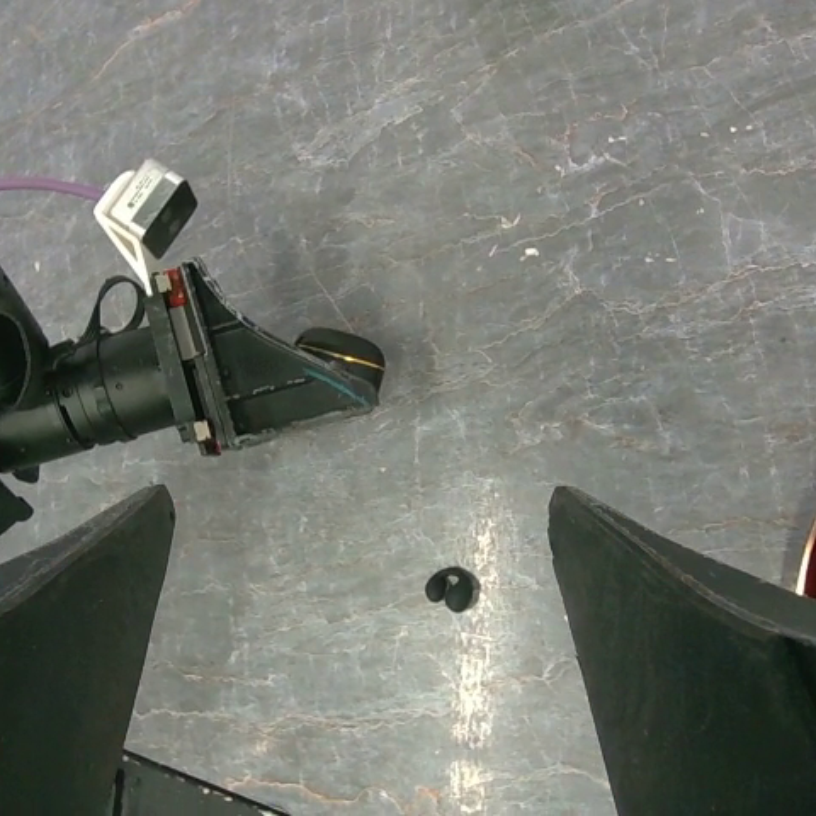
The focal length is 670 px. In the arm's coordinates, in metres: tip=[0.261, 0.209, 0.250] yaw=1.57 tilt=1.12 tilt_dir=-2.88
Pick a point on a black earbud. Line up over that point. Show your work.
Black earbud: at (456, 585)
Going straight down, the gripper lands at: (578, 520)
Gap right in the picture: about -0.066 m
Gap up in the picture: about -0.034 m
Picture right, in the arm's axes = (cos(yaw), sin(yaw)) = (cos(1.57), sin(1.57)) = (0.001, 1.000)
Picture up, in the arm's axes = (-sin(yaw), cos(yaw)) = (-1.000, 0.001)
Move = gap right * picture right + gap up * picture up = -0.066 * (0.001, 1.000) + (-0.034) * (-1.000, 0.001) = (0.034, -0.066) m
Target = tip + move = (0.261, 0.209) + (0.034, -0.066) = (0.295, 0.143) m
Length of the move = sqrt(0.034^2 + (-0.066)^2) = 0.074 m
Already lined up (within 0.02 m)? 0.074 >= 0.02, so no
